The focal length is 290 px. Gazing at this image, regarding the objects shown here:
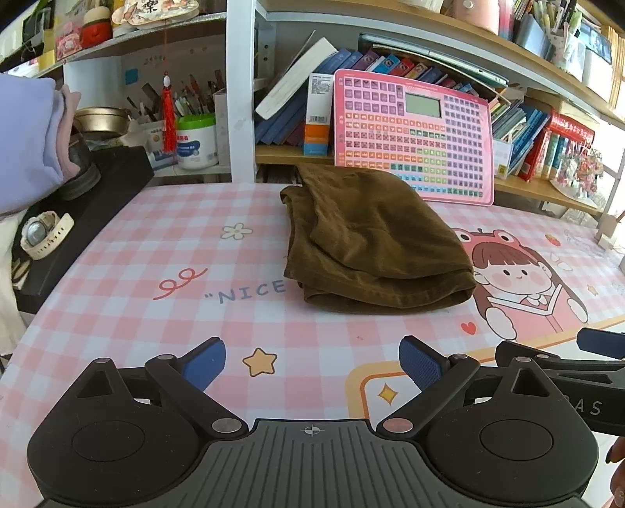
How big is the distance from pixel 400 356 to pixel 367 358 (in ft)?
0.275

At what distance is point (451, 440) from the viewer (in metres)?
0.051

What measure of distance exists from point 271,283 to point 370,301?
0.095m

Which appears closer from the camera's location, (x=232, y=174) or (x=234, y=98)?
(x=234, y=98)

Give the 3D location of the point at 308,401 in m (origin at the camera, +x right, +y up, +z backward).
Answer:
(-0.004, -0.090, -0.186)

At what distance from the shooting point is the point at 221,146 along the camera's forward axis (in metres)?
0.494

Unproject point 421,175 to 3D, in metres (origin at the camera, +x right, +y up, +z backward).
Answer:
(0.176, 0.155, -0.438)

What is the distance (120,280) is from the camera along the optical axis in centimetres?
26.3

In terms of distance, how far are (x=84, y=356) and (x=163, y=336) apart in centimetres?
8.0

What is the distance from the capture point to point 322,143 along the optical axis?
1.477 ft

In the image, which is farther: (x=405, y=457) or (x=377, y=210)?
(x=377, y=210)

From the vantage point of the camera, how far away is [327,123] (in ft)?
1.405

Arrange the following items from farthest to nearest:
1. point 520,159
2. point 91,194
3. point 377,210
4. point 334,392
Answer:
1. point 520,159
2. point 91,194
3. point 377,210
4. point 334,392

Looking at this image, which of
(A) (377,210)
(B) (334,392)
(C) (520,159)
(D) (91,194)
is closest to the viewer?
(B) (334,392)

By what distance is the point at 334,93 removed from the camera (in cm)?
39.1

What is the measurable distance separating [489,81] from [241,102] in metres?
0.432

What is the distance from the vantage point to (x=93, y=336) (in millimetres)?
204

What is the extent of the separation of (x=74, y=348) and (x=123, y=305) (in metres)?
0.067

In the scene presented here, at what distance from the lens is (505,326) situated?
24.4cm

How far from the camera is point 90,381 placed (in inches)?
2.68

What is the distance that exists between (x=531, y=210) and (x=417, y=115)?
372 mm

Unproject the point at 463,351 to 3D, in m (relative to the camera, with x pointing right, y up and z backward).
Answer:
(0.129, -0.070, -0.221)

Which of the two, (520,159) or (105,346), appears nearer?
(105,346)
